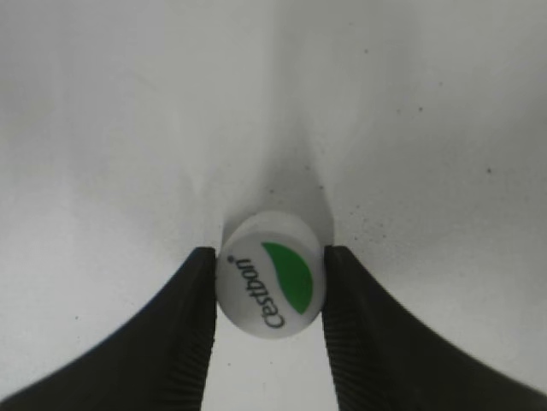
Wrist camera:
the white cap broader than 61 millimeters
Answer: No.
